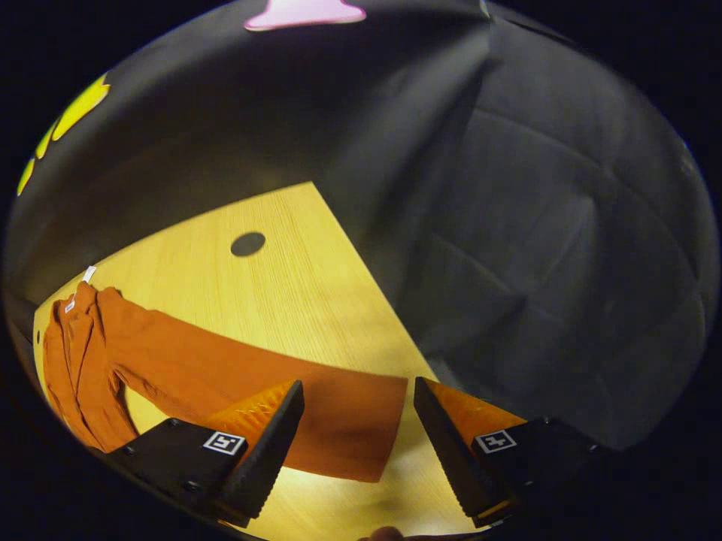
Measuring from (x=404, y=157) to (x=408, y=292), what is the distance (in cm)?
45.8

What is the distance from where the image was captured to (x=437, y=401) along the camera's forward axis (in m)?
0.104

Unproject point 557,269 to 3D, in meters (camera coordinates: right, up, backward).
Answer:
(0.378, 0.006, -0.352)

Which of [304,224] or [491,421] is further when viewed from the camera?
[304,224]

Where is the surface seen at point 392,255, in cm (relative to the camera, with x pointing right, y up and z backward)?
(9.3, 5.1, -69.4)

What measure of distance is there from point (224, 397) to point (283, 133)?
43.2cm

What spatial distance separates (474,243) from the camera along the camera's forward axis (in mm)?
502

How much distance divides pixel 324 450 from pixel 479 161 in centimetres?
56.4

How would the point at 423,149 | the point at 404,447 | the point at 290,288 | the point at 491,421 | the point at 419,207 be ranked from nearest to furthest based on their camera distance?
the point at 491,421 < the point at 404,447 < the point at 290,288 < the point at 423,149 < the point at 419,207

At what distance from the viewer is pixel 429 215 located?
0.576 meters

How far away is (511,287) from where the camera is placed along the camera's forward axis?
463mm

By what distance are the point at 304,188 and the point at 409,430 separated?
476mm

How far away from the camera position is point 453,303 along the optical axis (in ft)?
2.046

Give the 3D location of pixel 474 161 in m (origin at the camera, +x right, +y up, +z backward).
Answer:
(0.233, 0.255, -0.411)

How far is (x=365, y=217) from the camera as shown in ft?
1.915

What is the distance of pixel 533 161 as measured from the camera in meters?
0.313

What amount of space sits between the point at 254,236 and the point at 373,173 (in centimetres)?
29.0

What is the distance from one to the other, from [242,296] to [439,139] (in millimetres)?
504

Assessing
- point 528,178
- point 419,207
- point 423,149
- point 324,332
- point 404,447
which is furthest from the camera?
point 419,207

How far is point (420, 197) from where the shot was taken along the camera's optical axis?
0.554 meters

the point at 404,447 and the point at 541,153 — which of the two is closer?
the point at 404,447

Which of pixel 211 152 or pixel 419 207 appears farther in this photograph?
pixel 419 207

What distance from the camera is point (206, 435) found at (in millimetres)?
56
